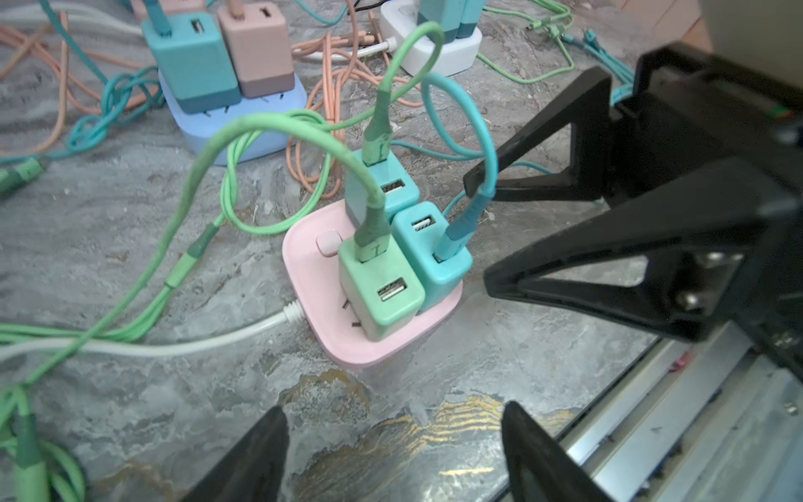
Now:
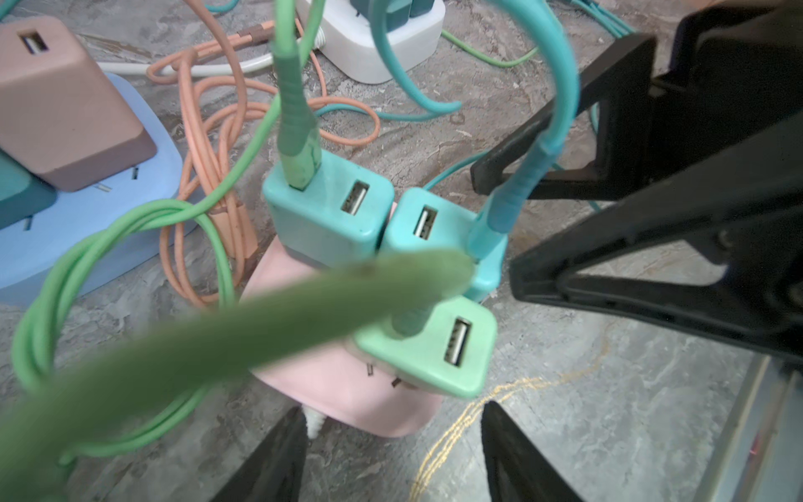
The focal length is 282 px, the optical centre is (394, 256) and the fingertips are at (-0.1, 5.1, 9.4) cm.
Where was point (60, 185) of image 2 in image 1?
[246, 92]
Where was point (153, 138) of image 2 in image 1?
[294, 78]
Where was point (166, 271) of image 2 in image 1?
[287, 159]
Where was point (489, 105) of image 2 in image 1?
[507, 106]
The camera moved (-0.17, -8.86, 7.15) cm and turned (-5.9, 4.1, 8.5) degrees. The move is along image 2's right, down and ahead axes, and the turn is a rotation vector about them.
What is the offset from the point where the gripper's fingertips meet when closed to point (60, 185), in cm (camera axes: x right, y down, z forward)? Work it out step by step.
Match in image 1: (246, 92)
Lens distortion: small
Corrected for the turn = (246, 92) rotated by (5.9, -4.1, -8.5) degrees = (180, 70)
Disparity in x = 180 - 60 = 120 px
Pixels from centre = 180 - 394 = -214 px
Depth = (focal length · move right - pixels from centre · move ahead) / disparity = (282 · (-0.17) - (-214) · 7.15) / 120 = (-47.94 - (-1530.1)) / 120 = 1482.16 / 120 = 12.4 cm
Right of the camera ≈ -14.7 cm
Down from the camera ≈ -2.9 cm
From the fingertips = (right, down, depth) - fingertips = (-14.7, -2.9, 12.4) - (-0.1, 5.1, 9.4) = (-14.6, -8.0, 3.0) cm
Between the fingers? no
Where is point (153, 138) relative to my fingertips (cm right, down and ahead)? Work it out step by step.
Match in image 1: (294, 78)
Lens distortion: small, but non-square pixels can throw off triangulation
Depth by eye ≈ 14.0 cm
Right of the camera ≈ -12.0 cm
Down from the camera ≈ -5.5 cm
From the fingertips = (right, down, depth) - fingertips = (-12.0, -5.5, 14.0) - (-0.1, 5.1, 9.4) = (-11.9, -10.6, 4.6) cm
Between the fingers? no
